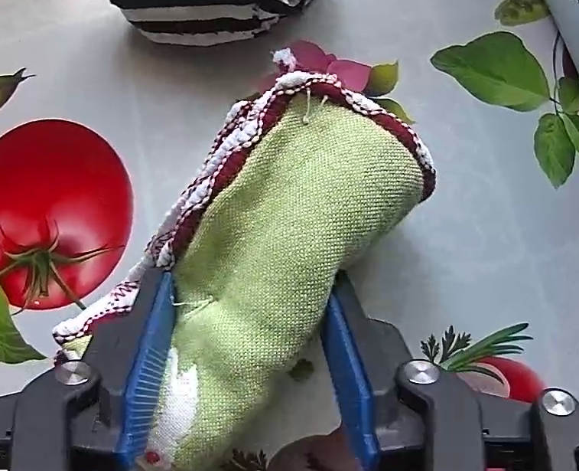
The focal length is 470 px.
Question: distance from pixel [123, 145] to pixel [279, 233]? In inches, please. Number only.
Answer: 3

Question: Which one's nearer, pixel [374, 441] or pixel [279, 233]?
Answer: pixel [374, 441]

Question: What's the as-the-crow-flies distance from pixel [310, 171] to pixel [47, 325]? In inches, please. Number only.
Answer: 4

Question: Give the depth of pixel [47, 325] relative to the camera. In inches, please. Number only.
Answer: 6

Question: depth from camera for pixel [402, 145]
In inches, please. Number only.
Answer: 5

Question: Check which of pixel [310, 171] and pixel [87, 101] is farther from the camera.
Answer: pixel [87, 101]

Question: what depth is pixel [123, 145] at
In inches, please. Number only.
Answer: 6

